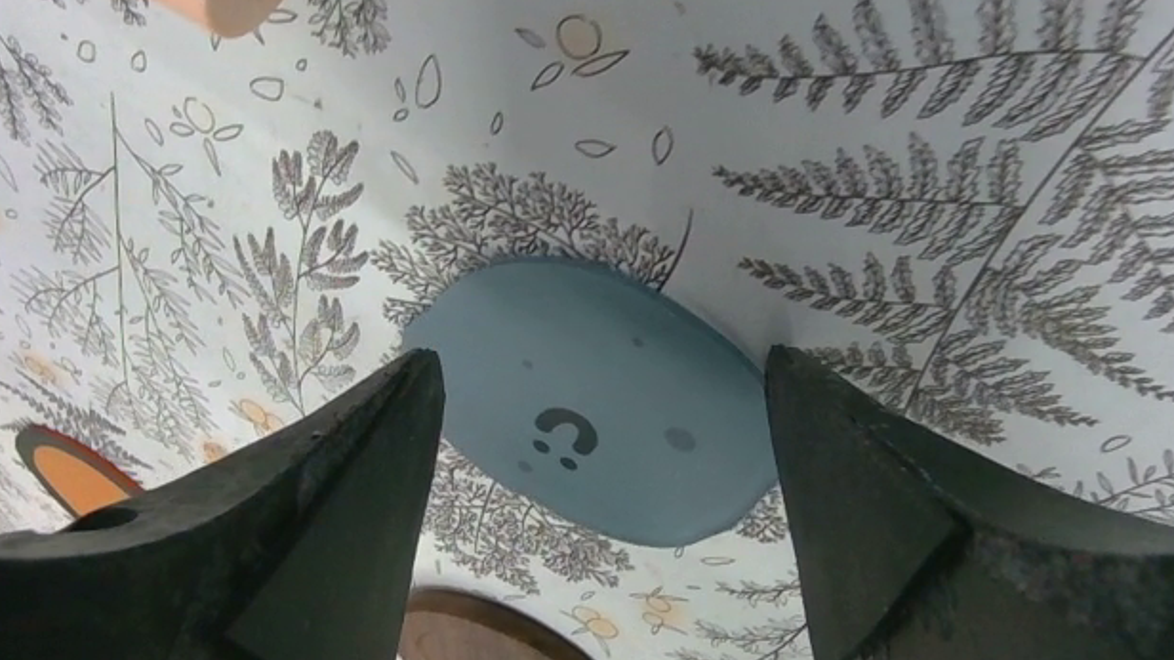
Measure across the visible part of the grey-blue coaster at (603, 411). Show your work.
True size ≈ 8.1 cm
Edges: (431, 309), (767, 489)
Size in the image = sqrt((767 - 431)^2 + (489 - 309)^2) = 381 px
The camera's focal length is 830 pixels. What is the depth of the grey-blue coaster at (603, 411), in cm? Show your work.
Depth = focal length * true size / size in the image = 830 * 8.1 / 381 = 17.6 cm
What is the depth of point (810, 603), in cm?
11.6
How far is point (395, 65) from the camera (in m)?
0.145
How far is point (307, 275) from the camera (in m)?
0.193
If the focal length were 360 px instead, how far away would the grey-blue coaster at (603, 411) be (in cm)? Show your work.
Depth = focal length * true size / size in the image = 360 * 8.1 / 381 = 7.7 cm
